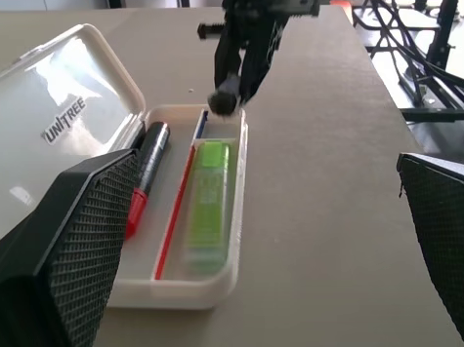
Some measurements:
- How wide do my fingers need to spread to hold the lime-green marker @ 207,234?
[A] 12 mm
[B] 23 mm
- B
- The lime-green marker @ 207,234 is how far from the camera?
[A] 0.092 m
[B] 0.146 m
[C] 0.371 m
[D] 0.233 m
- D
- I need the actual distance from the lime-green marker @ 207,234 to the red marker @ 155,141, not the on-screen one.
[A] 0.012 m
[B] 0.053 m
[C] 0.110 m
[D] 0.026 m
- C
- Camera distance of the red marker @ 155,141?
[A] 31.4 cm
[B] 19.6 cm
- A
